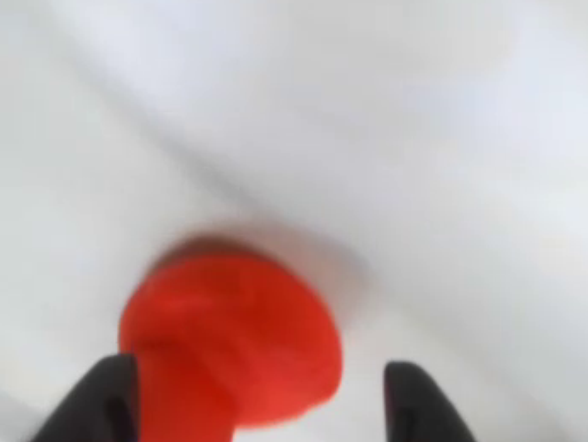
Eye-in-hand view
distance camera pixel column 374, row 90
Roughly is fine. 15 centimeters or so.
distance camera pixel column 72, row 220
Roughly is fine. 16 centimeters or so.
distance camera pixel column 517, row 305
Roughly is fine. 16 centimeters or so.
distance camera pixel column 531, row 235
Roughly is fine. 16 centimeters or so.
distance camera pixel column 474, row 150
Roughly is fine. 15 centimeters or so.
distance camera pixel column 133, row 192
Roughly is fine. 16 centimeters or so.
